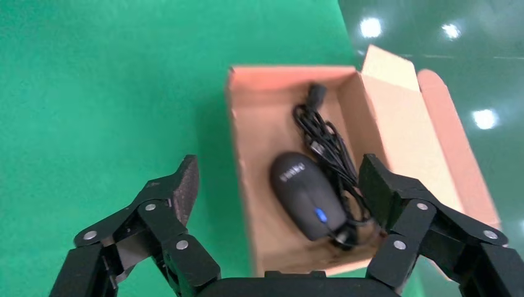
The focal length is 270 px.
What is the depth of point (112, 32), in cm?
33.8
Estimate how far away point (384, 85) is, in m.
0.376
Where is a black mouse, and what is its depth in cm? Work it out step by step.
Location: (301, 185)
Endpoints: (279, 155), (333, 233)
Apparent span = sqrt((333 - 279)**2 + (233 - 155)**2) = 95 px
Real span ~ 10.5 cm
Depth = focal length * real span / apparent span = 270 * 10.5 / 95 = 29.8 cm
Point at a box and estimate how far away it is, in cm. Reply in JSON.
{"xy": [388, 107], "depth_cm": 36.6}
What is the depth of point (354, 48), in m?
0.443
